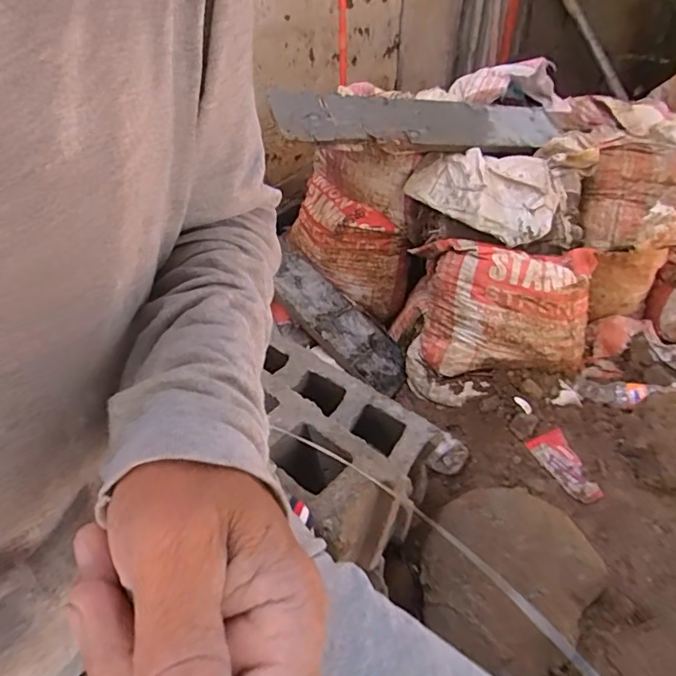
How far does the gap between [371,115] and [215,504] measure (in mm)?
1096

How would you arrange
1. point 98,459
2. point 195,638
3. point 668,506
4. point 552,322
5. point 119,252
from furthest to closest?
point 552,322 > point 668,506 > point 98,459 > point 119,252 > point 195,638

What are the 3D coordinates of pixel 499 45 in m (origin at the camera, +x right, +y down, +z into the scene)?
(0.798, -1.461, 2.484)

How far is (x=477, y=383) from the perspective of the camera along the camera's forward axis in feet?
3.46

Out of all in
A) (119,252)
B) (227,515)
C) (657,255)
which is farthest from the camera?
(657,255)

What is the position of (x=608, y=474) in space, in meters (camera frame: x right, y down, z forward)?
(0.466, 0.232, 0.943)

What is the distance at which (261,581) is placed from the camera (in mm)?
164

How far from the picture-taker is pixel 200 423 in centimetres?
18.8

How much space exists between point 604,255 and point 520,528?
690mm

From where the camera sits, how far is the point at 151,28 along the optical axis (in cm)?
18.7

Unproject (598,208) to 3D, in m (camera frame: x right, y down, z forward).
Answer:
(0.605, -0.308, 1.216)

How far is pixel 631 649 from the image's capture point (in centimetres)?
73.1

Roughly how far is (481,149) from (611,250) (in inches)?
14.40

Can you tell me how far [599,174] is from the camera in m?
1.23

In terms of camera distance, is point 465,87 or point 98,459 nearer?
point 98,459

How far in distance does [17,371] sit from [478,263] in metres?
0.97

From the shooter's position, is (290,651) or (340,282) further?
(340,282)

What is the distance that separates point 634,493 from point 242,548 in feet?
3.09

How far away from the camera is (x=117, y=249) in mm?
212

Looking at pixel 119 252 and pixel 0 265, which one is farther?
pixel 119 252

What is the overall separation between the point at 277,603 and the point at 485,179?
1.07 metres

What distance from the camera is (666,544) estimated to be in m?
0.86

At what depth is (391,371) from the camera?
115.1cm
